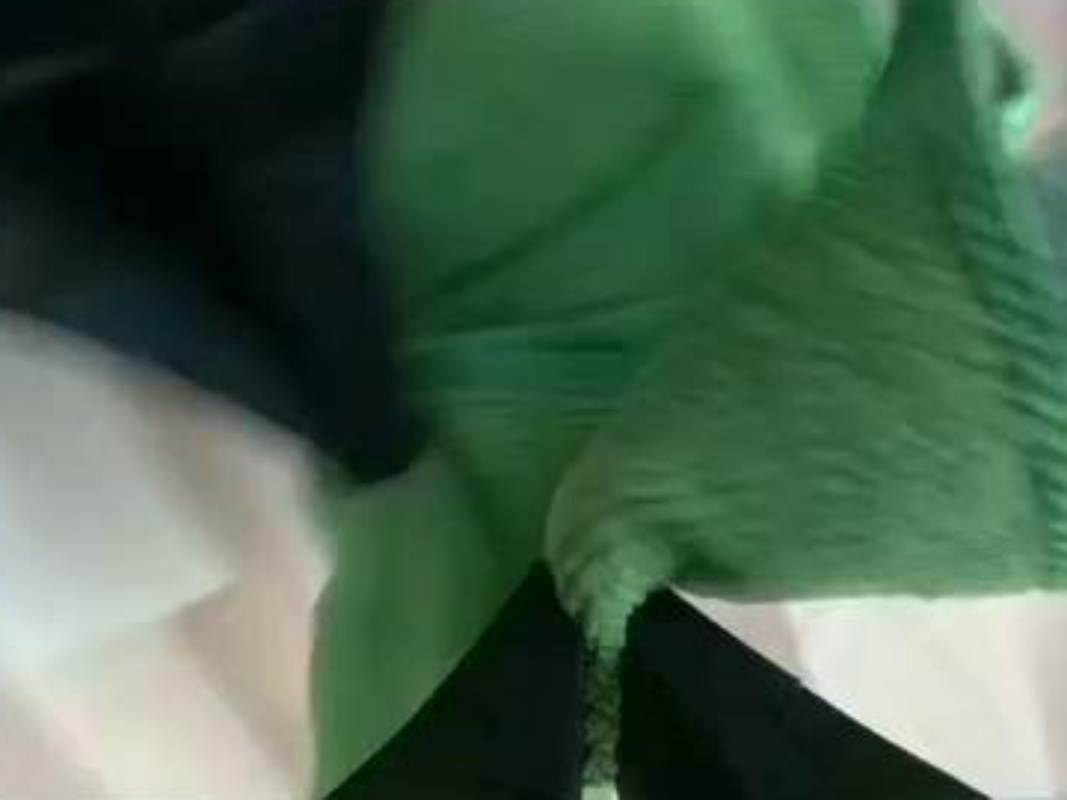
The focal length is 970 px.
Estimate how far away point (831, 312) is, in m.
0.08
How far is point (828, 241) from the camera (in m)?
0.08
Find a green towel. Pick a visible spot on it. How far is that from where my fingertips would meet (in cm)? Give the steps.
Where the fingertips would meet: at (618, 609), depth ≈ 10.9 cm
Green towel: at (742, 357), depth ≈ 8.7 cm
Forward = object depth - fingertip depth = 8.7 - 10.9 = -2.2 cm
Right of the fingertips ≈ 0.9 cm
Down from the fingertips ≈ -2.6 cm
Distance = √(forward² + right² + down²) = √((-2.2)² + 0.9² + (-2.6)²) = 3.5 cm
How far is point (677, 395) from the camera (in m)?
0.09
